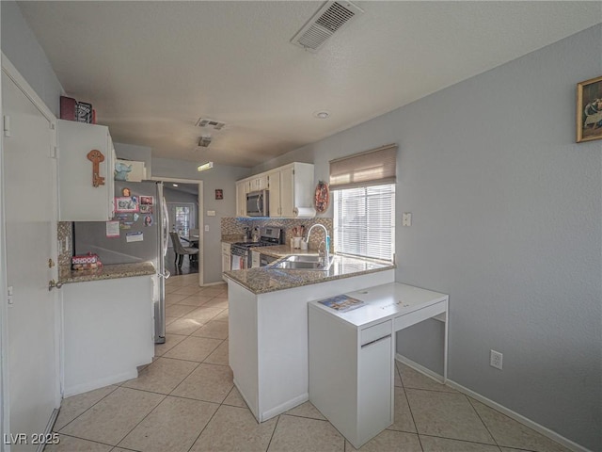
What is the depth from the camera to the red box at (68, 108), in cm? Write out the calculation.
Edges: (68, 96), (68, 120)
Actual span parallel to the image plane ≈ 17.9 cm
Span in pixels = 120 - 96 = 24 px
Focal length ≈ 270 px
Depth = focal length * actual span / span in pixels = 270 * 17.9 / 24 = 201.4 cm
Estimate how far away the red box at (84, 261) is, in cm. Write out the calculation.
Edges: (71, 264), (100, 260)
Actual span parallel to the image plane ≈ 25.2 cm
Span in pixels = sqrt((100 - 71)^2 + (264 - 260)^2) = 29 px
Depth = focal length * actual span / span in pixels = 270 * 25.2 / 29 = 234.6 cm
